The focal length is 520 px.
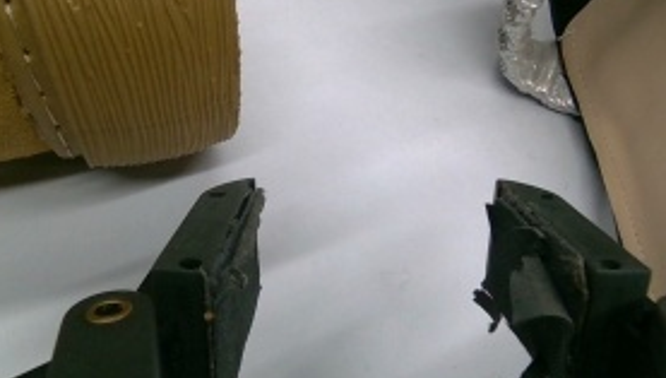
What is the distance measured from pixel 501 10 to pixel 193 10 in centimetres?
17.2

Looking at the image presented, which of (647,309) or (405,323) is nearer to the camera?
(647,309)

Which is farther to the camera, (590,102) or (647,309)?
(590,102)

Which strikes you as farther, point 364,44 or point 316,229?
point 364,44

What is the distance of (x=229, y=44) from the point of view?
0.108 metres

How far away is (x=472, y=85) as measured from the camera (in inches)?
7.86

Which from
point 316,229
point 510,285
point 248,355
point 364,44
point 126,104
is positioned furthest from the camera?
point 364,44

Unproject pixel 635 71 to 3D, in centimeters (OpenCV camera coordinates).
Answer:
(9.8, -3.8, 16.8)

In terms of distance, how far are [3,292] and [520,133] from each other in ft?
0.551

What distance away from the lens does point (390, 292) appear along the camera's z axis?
144 mm

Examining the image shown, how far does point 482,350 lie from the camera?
13.9cm

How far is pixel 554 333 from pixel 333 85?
13.0 centimetres

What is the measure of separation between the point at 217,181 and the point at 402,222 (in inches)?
2.24

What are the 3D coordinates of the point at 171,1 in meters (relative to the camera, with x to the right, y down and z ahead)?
(-0.030, -0.035, 0.098)

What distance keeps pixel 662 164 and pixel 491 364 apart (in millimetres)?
77

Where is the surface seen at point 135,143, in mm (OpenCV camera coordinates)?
(-44, -10, 116)

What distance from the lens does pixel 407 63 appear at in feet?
0.657

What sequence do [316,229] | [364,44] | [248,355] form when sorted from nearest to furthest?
[248,355]
[316,229]
[364,44]

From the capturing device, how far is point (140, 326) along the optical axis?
6.4cm

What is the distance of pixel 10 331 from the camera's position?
0.122 meters

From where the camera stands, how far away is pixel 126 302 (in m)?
0.068

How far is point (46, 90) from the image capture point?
100 millimetres

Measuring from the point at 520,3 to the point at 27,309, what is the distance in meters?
0.173
